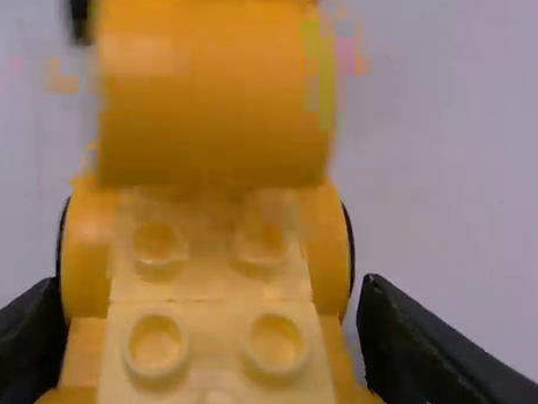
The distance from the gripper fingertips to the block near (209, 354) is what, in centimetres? 3 cm
